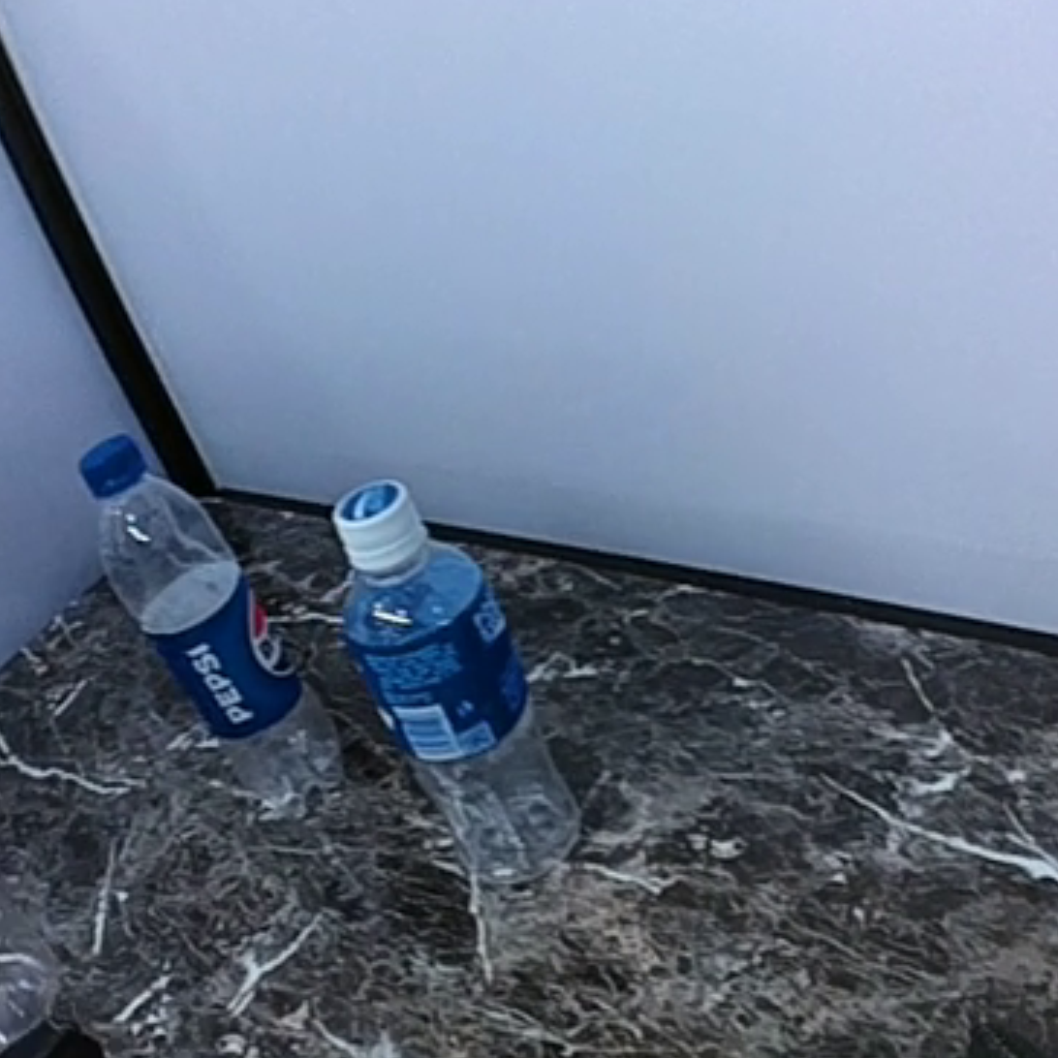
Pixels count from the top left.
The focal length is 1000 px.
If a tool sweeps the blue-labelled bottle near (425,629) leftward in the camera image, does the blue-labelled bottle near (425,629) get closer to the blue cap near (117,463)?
yes
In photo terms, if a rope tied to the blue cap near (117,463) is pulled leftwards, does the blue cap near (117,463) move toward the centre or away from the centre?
away from the centre
